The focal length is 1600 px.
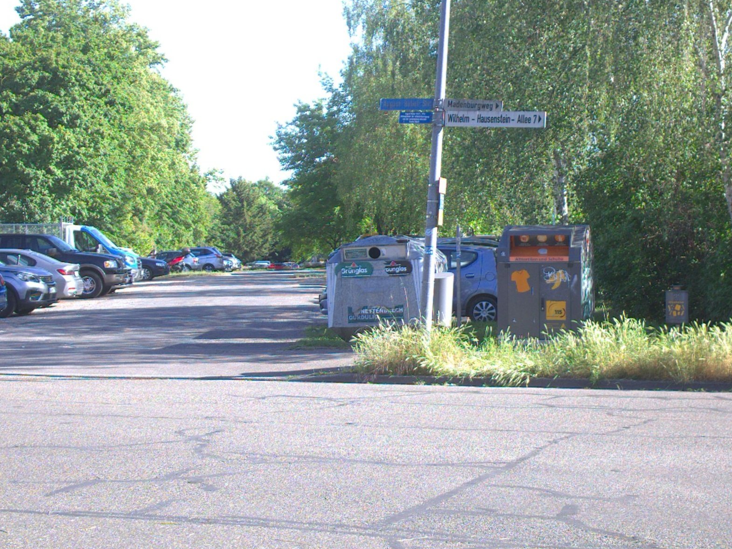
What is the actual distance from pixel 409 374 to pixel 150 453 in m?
8.08

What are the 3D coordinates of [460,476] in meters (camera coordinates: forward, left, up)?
(10.77, -0.64, -1.36)

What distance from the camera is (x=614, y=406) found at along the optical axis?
53.7 feet

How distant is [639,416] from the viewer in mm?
15103

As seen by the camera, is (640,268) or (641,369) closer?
(641,369)

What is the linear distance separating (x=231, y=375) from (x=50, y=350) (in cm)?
480

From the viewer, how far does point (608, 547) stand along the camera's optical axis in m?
8.28

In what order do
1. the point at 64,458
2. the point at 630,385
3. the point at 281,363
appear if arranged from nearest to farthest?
1. the point at 64,458
2. the point at 630,385
3. the point at 281,363

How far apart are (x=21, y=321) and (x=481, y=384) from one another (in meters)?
15.0

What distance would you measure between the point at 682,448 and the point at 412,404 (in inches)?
187

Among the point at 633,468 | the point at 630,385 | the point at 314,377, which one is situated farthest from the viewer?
the point at 314,377

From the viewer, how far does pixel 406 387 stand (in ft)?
62.6

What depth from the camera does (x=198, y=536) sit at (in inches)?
337

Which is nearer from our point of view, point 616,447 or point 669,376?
point 616,447

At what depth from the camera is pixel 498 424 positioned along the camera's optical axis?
1402cm

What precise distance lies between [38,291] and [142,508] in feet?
84.1

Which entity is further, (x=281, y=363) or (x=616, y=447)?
(x=281, y=363)

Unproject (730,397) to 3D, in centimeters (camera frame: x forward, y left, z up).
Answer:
(1756, -401, -134)

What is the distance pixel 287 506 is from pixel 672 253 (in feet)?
62.3

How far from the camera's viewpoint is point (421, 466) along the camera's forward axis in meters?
11.3

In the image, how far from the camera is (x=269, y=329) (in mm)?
27480

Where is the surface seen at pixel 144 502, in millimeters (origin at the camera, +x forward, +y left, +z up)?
(9842, 1362, -1391)

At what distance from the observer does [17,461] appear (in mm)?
11643
